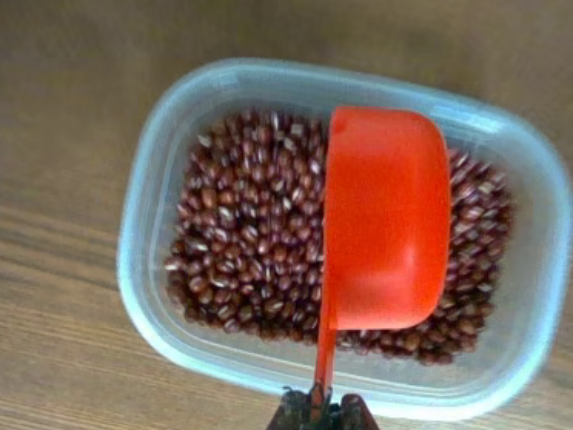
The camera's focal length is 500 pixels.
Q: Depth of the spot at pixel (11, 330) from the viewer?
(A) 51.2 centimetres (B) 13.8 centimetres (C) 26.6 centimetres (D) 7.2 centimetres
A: C
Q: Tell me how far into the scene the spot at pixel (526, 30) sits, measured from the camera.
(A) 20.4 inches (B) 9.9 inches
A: B
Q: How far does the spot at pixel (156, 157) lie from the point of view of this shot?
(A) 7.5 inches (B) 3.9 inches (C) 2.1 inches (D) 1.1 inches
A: A
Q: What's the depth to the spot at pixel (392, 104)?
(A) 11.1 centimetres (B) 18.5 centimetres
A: B
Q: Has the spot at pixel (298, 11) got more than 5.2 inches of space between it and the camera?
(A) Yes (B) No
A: A
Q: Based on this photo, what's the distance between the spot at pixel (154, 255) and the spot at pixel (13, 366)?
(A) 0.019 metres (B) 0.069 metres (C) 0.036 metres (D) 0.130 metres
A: D
